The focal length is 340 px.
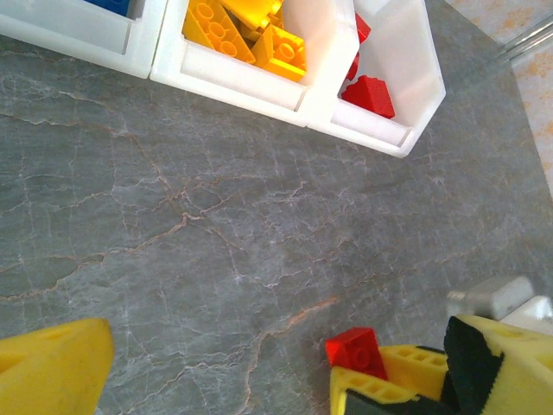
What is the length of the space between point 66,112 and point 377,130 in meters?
0.236

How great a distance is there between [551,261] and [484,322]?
0.578 meters

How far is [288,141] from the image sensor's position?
28.9 centimetres

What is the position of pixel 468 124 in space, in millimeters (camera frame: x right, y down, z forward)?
(289, -123, 496)

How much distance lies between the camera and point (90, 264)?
184 mm

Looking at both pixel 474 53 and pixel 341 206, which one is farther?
pixel 474 53

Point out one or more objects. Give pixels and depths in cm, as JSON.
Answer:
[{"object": "yellow legos", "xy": [246, 35], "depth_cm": 27.2}, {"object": "red brick", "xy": [353, 349], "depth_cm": 23.1}]

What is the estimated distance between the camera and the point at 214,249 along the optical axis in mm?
226

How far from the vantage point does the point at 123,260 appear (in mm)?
193

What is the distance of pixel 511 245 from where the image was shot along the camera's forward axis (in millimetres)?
462

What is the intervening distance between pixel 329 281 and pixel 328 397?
82 mm

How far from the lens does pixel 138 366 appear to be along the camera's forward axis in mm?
182

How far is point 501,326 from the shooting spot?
0.265 feet

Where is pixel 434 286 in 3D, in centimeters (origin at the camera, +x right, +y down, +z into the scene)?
(16.4, 7.9, 34.2)

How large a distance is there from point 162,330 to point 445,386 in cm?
16.9

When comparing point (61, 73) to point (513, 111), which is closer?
point (61, 73)

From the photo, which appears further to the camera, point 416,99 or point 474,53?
point 474,53

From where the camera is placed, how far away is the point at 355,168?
1.074 ft
